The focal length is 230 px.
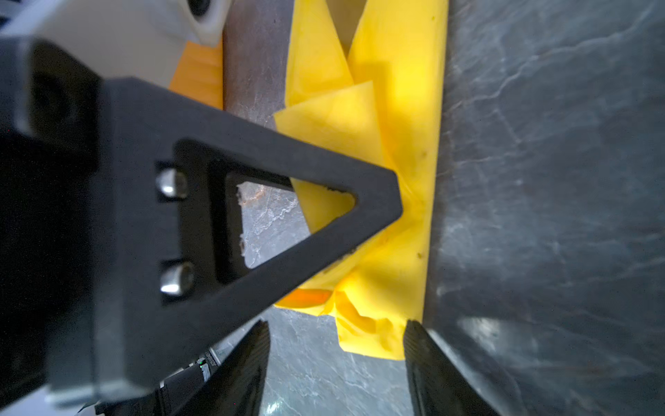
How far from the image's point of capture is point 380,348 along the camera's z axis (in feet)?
0.346

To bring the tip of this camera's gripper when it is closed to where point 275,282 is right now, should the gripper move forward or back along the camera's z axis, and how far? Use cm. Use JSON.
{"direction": "back", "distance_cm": 3.4}

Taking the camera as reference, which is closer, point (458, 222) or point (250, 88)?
point (458, 222)

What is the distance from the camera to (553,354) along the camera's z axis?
0.072m

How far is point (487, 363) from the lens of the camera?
0.085 metres

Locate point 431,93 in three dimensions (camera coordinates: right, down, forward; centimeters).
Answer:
(3.4, -3.6, 8.4)

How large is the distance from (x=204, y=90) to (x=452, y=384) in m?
0.265

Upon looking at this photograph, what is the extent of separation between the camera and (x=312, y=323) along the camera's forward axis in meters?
0.165

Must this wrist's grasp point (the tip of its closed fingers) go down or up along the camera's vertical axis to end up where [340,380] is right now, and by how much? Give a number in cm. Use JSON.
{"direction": "down", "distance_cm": 5.8}

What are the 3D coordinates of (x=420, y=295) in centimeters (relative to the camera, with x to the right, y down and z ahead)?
(3.5, 3.7, 9.7)

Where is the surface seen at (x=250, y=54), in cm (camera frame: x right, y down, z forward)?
(-7.1, -11.2, 19.3)

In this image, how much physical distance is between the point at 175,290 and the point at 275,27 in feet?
0.569

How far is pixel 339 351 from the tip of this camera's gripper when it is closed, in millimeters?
65

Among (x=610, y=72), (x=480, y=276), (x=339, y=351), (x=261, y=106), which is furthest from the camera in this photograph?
(x=261, y=106)

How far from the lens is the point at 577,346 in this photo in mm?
68

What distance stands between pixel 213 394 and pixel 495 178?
10.4 cm

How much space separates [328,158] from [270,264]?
3.3cm

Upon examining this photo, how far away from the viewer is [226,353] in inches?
13.01

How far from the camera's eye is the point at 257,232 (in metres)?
0.217

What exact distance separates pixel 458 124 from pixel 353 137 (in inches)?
1.53

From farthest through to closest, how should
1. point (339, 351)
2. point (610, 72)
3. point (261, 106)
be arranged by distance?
point (261, 106) > point (339, 351) > point (610, 72)

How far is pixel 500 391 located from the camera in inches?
3.28

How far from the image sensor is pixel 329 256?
68mm

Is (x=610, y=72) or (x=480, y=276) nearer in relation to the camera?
(x=610, y=72)

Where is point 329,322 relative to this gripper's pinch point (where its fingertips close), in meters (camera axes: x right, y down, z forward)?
(-0.003, 0.024, 0.057)

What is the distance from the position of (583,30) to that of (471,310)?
8.6cm

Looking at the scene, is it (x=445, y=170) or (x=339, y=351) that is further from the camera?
(x=339, y=351)
